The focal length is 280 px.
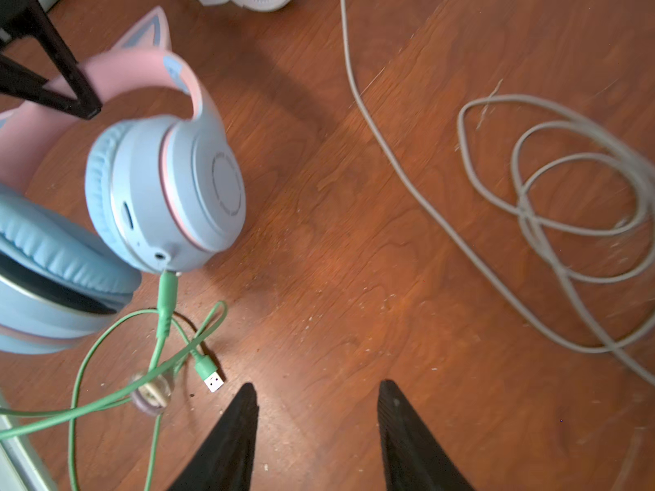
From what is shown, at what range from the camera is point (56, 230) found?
13.0 centimetres

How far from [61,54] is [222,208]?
0.16 m

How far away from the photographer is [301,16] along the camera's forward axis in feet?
0.97

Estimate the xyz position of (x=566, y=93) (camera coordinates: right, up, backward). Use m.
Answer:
(0.218, 0.130, -0.258)

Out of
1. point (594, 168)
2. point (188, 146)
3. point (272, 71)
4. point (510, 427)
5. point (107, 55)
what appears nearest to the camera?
point (188, 146)

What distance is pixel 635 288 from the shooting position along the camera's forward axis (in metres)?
0.23

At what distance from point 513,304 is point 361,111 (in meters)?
0.21

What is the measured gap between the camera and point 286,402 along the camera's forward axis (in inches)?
9.60

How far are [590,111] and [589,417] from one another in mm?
239

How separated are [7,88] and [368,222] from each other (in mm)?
276

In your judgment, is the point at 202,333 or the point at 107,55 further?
the point at 202,333

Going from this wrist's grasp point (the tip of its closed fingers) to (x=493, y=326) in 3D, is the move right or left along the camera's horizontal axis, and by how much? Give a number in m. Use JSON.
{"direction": "right", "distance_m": 0.143}

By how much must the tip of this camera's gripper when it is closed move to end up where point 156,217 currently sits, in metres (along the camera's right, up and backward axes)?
(-0.076, 0.061, -0.033)

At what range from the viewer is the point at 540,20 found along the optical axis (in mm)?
270

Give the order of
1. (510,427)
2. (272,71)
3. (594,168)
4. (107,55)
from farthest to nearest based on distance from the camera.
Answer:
(272,71) → (594,168) → (510,427) → (107,55)

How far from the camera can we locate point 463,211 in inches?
9.92

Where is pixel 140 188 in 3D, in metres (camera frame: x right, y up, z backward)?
(-0.087, 0.025, -0.125)

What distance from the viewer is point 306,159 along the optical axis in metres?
0.27

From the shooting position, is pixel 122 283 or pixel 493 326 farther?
pixel 493 326

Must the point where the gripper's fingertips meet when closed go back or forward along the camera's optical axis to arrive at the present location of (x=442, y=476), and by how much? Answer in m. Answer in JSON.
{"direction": "back", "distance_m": 0.034}

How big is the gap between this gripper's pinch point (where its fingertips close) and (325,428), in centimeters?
17.3

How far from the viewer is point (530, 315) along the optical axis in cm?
22.8

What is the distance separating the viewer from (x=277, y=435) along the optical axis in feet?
0.79

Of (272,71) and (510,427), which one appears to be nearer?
(510,427)

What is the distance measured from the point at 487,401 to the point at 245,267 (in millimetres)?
232

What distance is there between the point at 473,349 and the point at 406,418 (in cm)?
19.0

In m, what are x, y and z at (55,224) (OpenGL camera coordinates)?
(-0.137, 0.010, -0.133)
